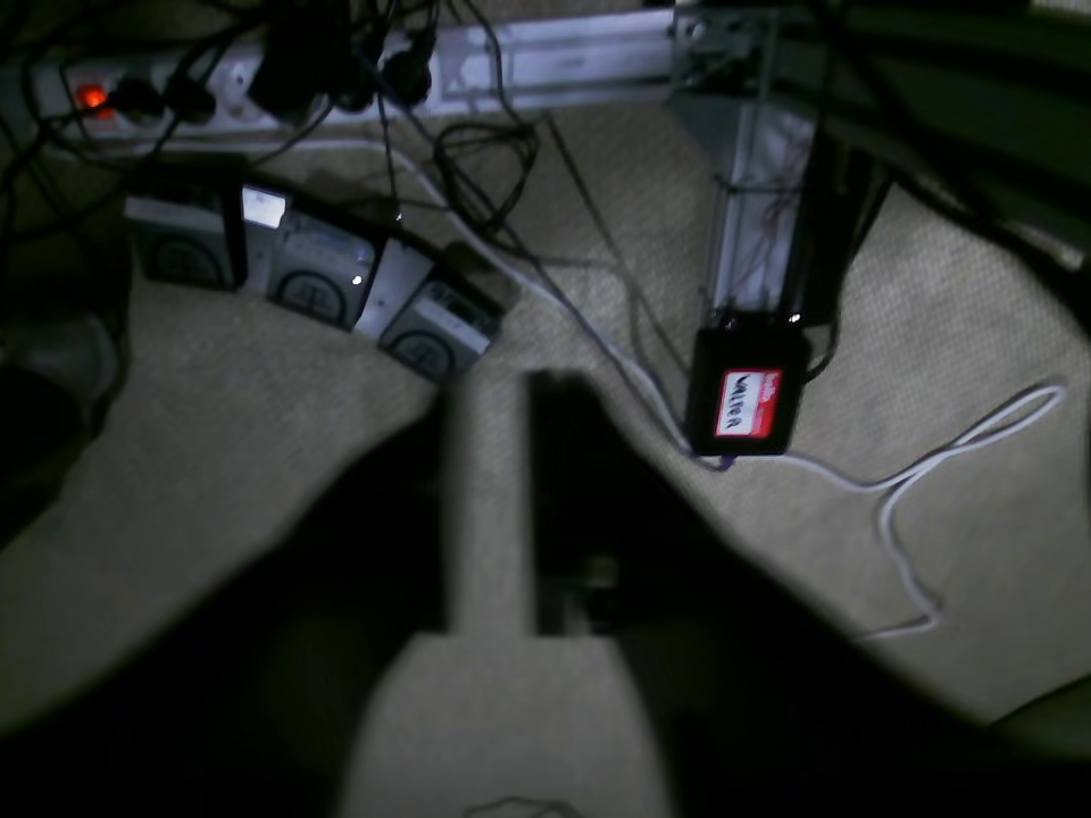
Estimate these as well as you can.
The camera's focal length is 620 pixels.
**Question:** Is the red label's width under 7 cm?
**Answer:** Yep

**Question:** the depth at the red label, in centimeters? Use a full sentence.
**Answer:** The red label is at a depth of 58.5 cm.

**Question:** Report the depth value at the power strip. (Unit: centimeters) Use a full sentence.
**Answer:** The camera is separated from the power strip by 45.3 cm.

